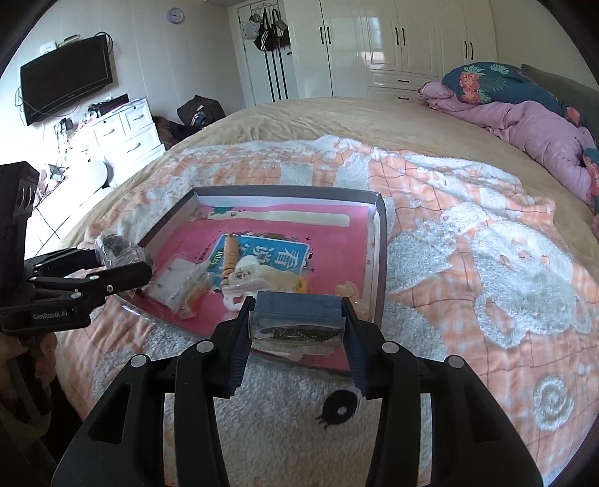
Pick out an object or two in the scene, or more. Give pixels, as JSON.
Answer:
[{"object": "small flat clear pouch", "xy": [295, 333]}]

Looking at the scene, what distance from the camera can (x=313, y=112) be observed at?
92.4cm

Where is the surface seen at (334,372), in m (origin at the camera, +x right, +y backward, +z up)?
(0.024, -0.135, -0.083)

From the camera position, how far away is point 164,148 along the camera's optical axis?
4.700ft

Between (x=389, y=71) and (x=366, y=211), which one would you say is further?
(x=389, y=71)

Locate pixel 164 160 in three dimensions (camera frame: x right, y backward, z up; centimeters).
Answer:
(-46.2, -66.5, 29.9)

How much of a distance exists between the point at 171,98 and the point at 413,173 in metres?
2.341

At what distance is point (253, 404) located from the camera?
0.487 ft

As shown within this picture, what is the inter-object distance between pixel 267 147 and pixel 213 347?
575 millimetres

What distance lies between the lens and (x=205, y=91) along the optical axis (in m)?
2.079

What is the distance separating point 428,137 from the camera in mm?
590

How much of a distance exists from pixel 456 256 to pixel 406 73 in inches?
100.36

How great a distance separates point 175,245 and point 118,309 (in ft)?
0.419

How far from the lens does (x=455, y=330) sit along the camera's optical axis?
15.9cm

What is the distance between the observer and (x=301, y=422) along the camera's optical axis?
136mm

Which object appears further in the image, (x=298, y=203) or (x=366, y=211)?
(x=298, y=203)

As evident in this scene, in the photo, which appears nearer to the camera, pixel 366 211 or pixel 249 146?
pixel 366 211

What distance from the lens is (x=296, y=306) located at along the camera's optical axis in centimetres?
10.4
